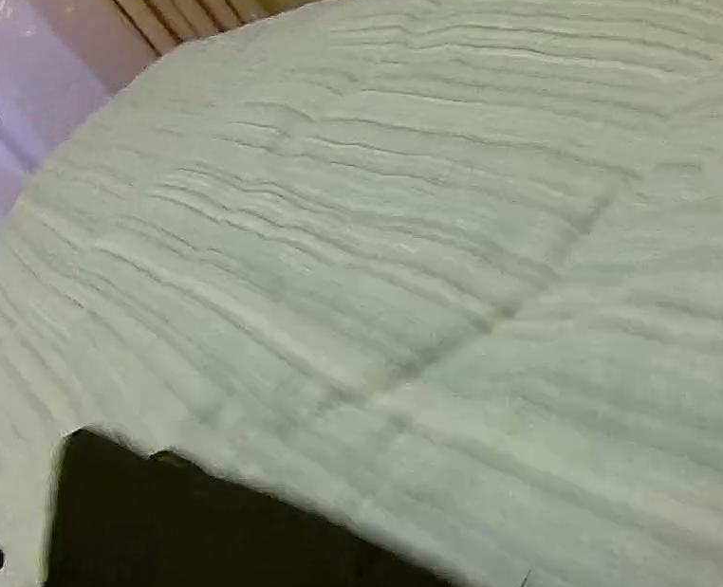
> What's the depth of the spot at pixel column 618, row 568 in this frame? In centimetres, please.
approximately 18.5 cm
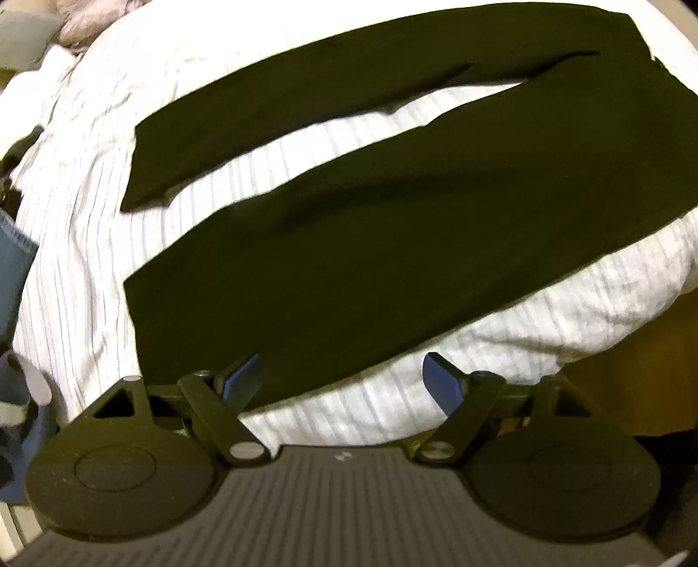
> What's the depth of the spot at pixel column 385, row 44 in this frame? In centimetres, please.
approximately 31.2 cm
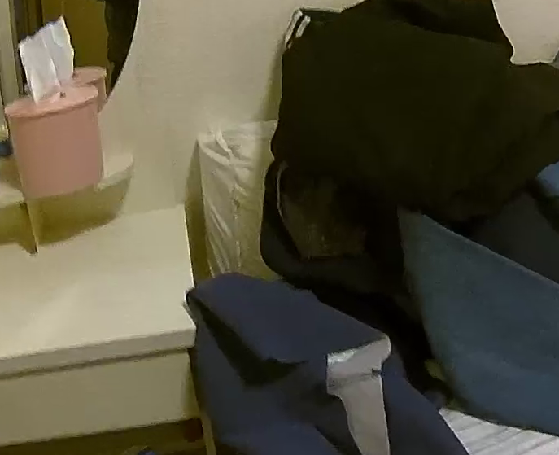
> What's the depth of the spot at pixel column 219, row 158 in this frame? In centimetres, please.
approximately 88.0 cm
